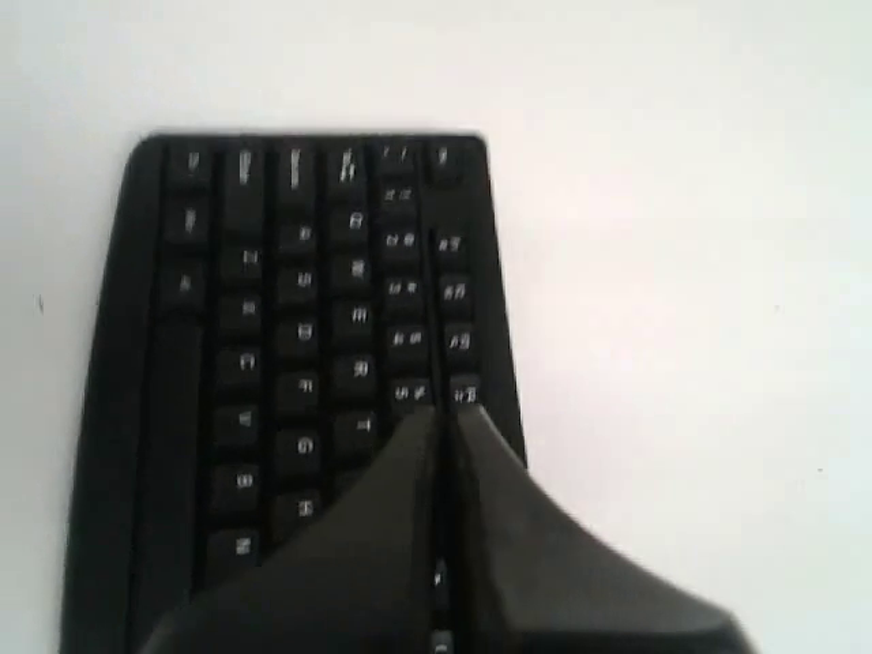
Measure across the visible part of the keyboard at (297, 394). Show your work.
Real span ≈ 14.4 cm
Edges: (86, 394), (515, 394)
Span in the image = 515 − 86 = 429 px
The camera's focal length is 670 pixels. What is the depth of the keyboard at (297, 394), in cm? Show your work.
Depth = focal length × real span / span in the image = 670 × 14.4 / 429 = 22.5 cm
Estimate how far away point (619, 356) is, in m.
0.270
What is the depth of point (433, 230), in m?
0.255
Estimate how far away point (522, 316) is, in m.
0.270
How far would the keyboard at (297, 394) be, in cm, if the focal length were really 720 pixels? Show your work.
Depth = focal length × real span / span in the image = 720 × 14.4 / 429 = 24.2 cm
